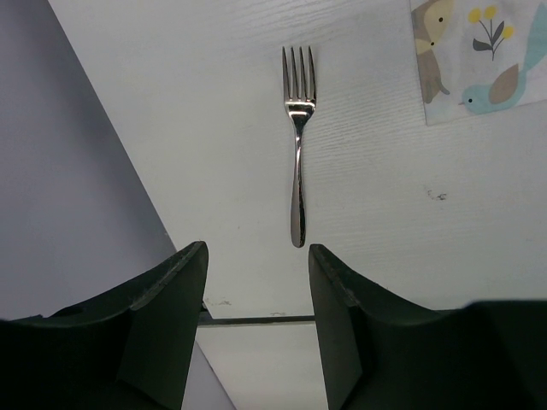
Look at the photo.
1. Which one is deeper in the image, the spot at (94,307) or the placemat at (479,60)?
The placemat at (479,60).
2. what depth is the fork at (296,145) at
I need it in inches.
Roughly 11.5in.
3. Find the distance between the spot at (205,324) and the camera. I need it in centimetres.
Roughly 45.2cm.
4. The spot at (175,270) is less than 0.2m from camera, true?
Yep.
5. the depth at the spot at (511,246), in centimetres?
Roughly 29.5cm.
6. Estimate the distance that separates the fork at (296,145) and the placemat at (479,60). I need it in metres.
Roughly 0.146m.
